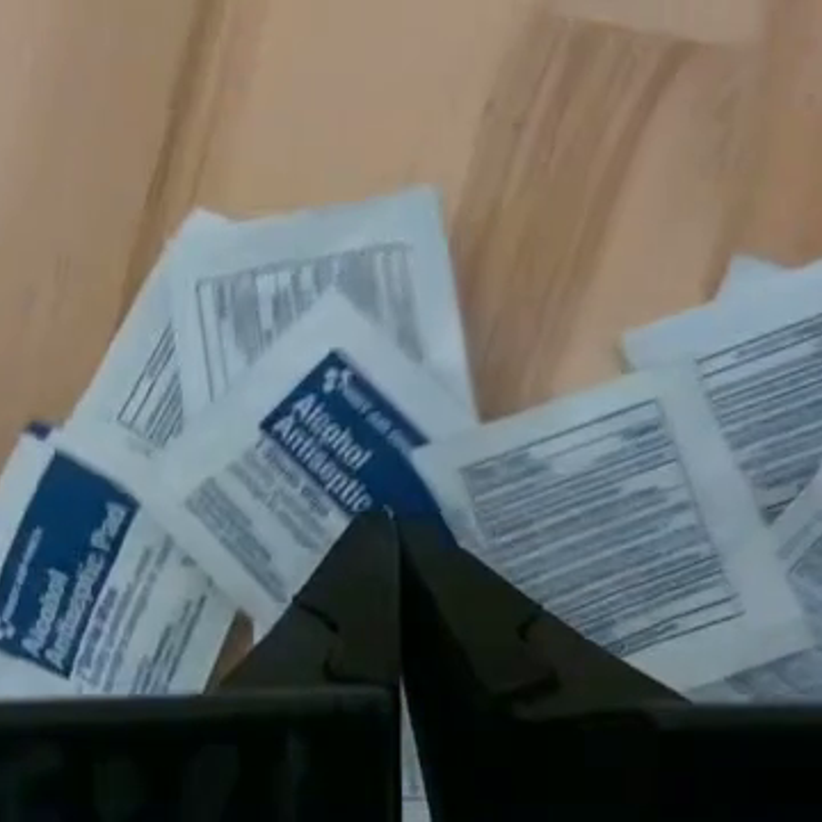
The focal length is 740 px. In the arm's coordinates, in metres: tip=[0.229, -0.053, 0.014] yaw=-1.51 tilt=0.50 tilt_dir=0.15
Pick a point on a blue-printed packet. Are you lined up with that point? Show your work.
Blue-printed packet: at (309, 446)
Spot straight below the gripper: (400, 543)
Gap right in the picture ≈ -0.015 m
Gap up in the picture ≈ 0.016 m
Picture right, in the arm's axes = (cos(yaw), sin(yaw)) = (cos(-1.51), sin(-1.51)) = (0.061, -0.998)
Picture up, in the arm's axes = (-sin(yaw), cos(yaw)) = (0.998, 0.061)
Move = gap right · picture right + gap up · picture up = -0.015 · (0.061, -0.998) + 0.016 · (0.998, 0.061) = (0.015, 0.016) m
Goal = tip + move = (0.229, -0.053) + (0.015, 0.016) = (0.244, -0.037) m
Distance to move = √(0.015² + 0.016²) = 0.022 m
Lined up (within 0.02 m)? 0.022 ≥ 0.02, so no
